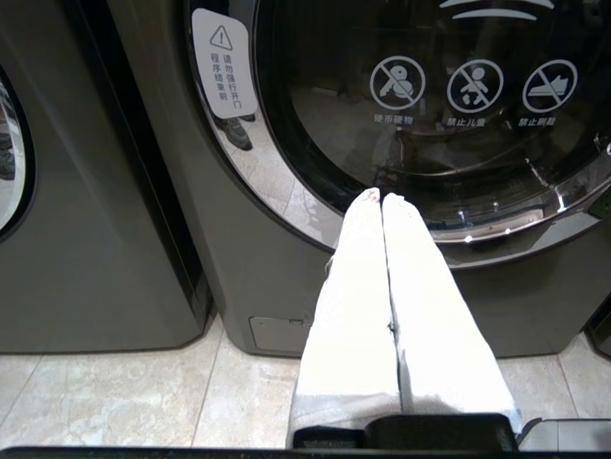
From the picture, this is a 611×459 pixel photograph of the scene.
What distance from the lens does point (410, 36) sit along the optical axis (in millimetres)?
363

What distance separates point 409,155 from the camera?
0.45 metres

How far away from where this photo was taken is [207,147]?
456 mm

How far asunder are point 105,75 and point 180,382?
0.55 m

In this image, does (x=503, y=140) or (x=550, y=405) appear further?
(x=550, y=405)

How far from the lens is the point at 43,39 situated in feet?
1.37

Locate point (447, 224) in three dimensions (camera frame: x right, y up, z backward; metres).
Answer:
(0.176, 0.007, -0.506)

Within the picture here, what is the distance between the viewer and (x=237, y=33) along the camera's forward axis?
364 millimetres

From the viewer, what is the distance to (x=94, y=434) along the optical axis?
0.74 m

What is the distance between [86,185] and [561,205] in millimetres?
570

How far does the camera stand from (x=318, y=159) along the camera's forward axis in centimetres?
46.8

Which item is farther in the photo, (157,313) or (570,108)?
(157,313)

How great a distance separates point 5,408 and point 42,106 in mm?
614

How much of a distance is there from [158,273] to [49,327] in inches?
10.10

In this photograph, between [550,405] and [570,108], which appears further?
[550,405]

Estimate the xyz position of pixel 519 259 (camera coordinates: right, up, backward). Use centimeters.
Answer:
(29.0, -4.1, -54.2)

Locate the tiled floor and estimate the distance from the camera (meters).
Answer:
[93, 394], 0.786 meters

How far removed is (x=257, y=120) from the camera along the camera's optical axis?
1.365ft
